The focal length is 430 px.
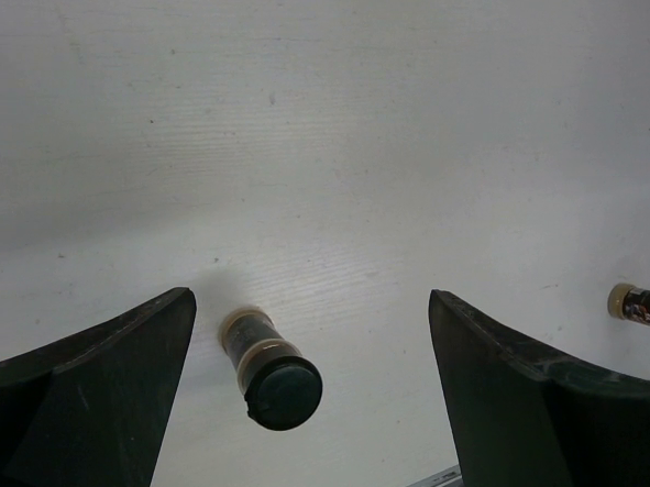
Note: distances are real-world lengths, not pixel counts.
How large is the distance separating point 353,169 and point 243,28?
124 millimetres

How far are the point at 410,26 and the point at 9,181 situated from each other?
0.297 metres

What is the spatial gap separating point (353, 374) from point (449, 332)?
246mm

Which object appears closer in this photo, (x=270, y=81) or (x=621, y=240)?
(x=270, y=81)

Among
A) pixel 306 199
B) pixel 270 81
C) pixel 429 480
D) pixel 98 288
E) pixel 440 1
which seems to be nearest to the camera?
pixel 98 288

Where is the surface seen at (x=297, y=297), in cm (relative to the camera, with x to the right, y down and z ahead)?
(-2.1, 4.1, 32.9)

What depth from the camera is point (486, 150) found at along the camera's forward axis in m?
0.380

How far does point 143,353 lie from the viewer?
111 millimetres

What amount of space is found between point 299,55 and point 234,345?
20.5 cm

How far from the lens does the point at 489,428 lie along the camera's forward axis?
0.094 m

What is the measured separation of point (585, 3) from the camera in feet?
1.317

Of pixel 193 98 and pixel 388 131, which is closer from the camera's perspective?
pixel 193 98

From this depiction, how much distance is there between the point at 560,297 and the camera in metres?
0.440

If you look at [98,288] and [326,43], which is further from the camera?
[326,43]

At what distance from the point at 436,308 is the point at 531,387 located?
6.6 centimetres

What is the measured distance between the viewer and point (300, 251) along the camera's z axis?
0.326 metres

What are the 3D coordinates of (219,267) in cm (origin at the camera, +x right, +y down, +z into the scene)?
(-7.4, 1.7, 30.4)

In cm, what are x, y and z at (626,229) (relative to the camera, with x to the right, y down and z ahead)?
(32.8, -1.6, 46.5)

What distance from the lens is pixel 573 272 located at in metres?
0.442

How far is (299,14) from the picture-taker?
0.303 metres

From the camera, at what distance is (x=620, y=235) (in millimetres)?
464

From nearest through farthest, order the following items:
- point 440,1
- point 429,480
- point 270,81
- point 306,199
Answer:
point 270,81, point 306,199, point 440,1, point 429,480

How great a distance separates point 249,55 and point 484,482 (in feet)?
0.925
